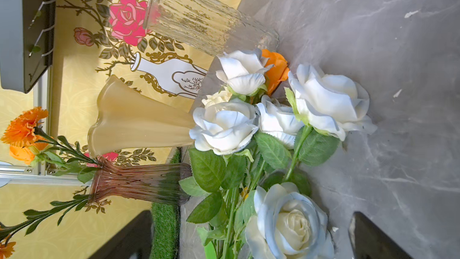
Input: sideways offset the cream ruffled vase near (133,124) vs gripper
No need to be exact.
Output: Lining my fingers up with the cream ruffled vase near (133,124) takes a sideways move of 8 inches left.
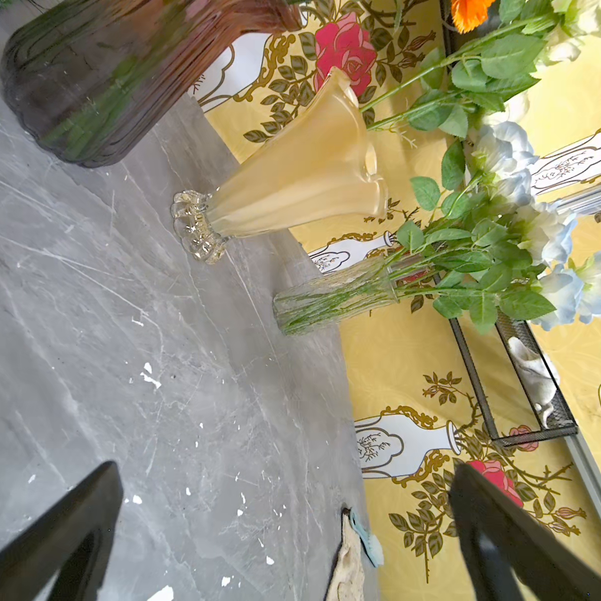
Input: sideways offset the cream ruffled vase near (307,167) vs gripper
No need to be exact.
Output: Lining my fingers up with the cream ruffled vase near (307,167) takes a sideways move of 1 inch right.
